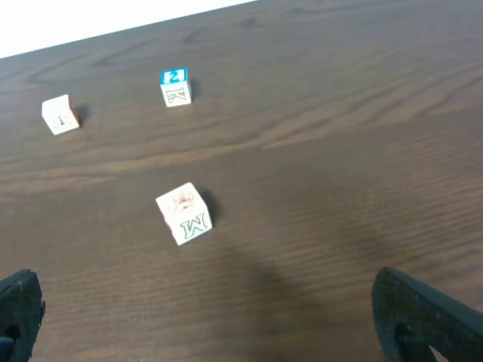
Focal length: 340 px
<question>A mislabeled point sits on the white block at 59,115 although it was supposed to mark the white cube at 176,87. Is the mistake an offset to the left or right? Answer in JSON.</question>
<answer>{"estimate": "left"}</answer>
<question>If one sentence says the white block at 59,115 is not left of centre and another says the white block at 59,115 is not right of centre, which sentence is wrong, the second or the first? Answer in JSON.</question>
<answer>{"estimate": "the first"}</answer>
